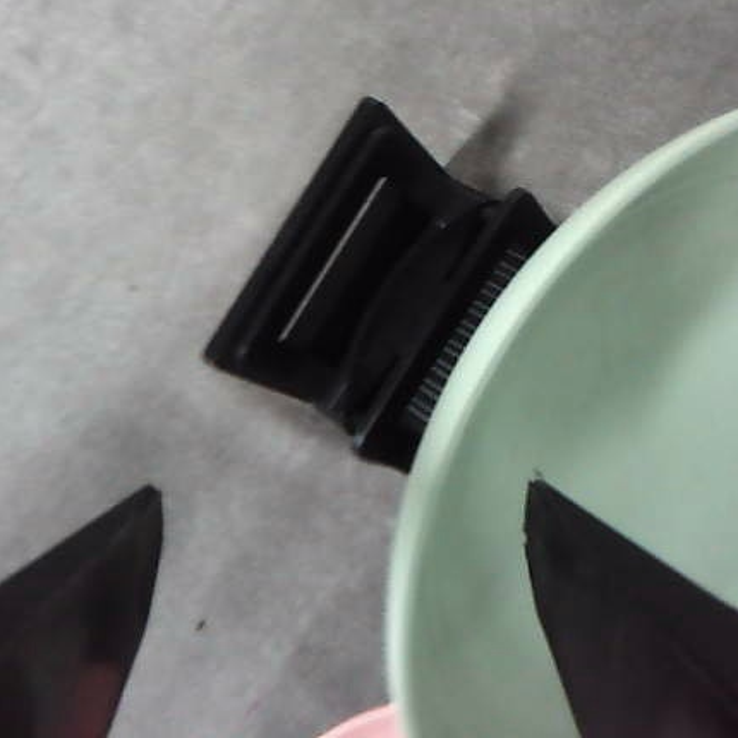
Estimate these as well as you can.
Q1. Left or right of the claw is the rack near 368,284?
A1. Right.

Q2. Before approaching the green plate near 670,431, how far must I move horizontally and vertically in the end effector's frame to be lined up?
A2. Right by 0.083m, down by 0.025m.

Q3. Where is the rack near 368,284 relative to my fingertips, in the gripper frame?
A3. Right by 0.011m, down by 0.029m, forward by 0.203m.

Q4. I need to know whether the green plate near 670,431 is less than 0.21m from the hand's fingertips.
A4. Yes.

